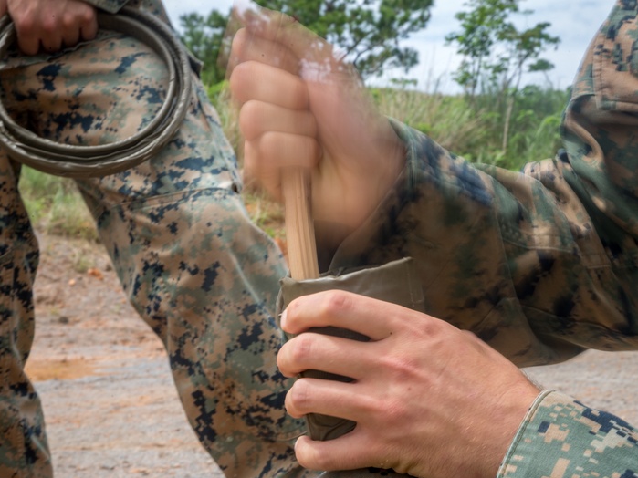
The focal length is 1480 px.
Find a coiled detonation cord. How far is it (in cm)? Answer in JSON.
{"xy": [85, 154], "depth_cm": 163.8}
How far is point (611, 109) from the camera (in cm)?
112.0
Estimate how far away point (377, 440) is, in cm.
93.6
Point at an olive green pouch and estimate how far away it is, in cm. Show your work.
Location: (363, 284)
Endpoints: (308, 433), (389, 262)
Apparent size = sqrt((389 - 308)**2 + (433 - 262)**2) = 189 px
True size ~ 12.6 cm
Depth = focal length * true size / apparent size = 1480 * 12.6 / 189 = 98.7 cm
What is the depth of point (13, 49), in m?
1.741
